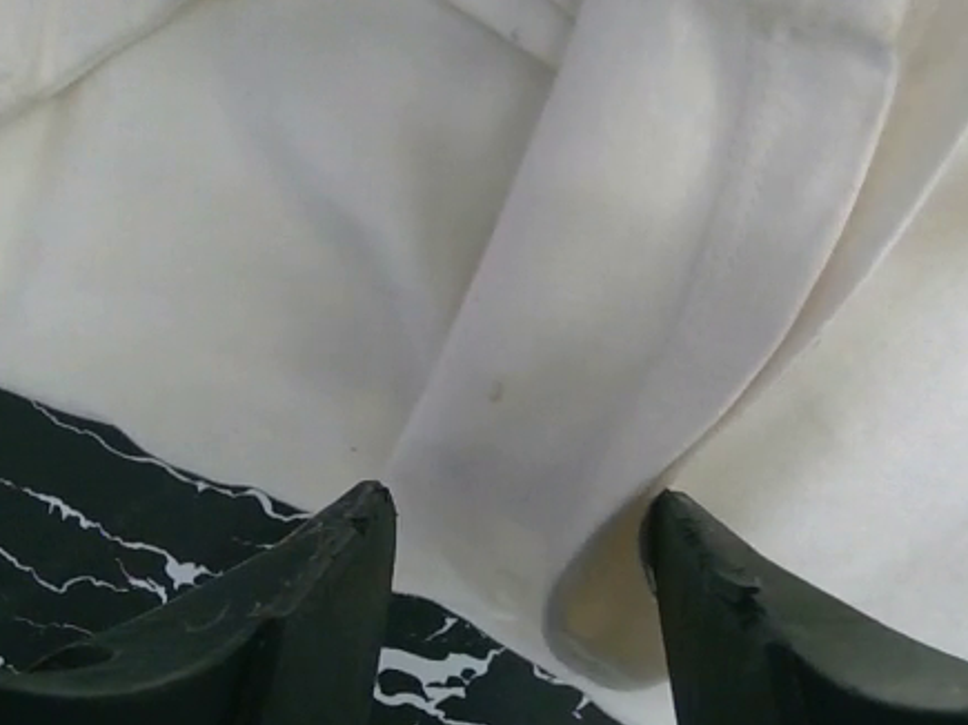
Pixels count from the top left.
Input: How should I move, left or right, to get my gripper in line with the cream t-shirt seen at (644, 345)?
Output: right
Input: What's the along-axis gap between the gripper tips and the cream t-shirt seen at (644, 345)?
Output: 17 millimeters
